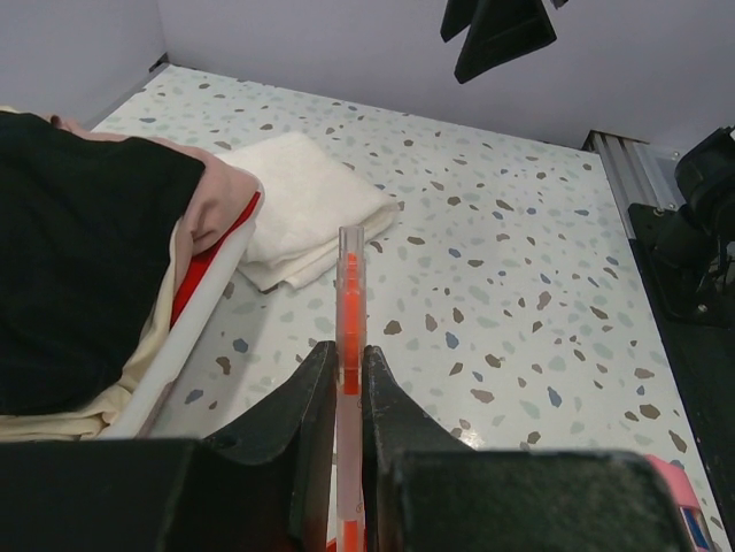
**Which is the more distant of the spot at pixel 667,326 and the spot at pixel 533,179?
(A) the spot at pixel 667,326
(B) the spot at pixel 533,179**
B

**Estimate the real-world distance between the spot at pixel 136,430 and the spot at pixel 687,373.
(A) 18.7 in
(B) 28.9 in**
A

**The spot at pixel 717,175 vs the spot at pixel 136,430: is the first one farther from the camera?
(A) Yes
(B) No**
A

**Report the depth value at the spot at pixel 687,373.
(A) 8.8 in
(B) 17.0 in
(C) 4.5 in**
B

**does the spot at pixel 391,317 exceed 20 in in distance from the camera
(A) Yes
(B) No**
B

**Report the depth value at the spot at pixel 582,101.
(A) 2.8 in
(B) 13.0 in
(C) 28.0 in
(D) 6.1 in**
C

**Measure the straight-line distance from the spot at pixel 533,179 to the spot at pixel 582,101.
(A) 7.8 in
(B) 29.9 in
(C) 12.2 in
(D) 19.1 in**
A

